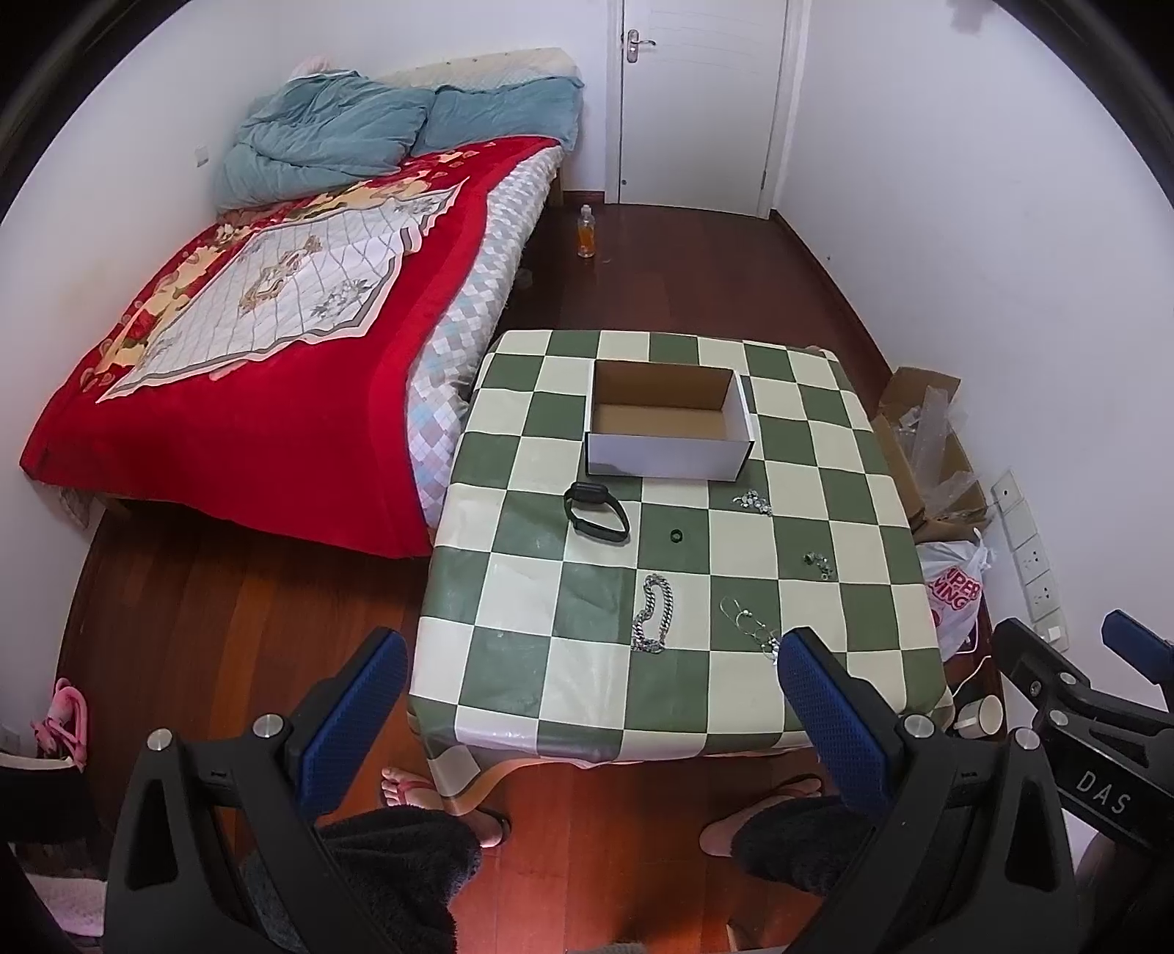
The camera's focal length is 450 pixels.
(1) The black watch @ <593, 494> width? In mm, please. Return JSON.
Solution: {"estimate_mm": 69}
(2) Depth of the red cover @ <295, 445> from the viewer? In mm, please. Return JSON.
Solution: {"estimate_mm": 563}
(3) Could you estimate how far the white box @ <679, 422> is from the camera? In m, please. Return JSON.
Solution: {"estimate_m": 0.560}
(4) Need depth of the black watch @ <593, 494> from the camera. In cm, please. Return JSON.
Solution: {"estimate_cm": 47.4}
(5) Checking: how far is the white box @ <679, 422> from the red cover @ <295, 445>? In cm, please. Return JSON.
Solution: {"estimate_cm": 55.1}
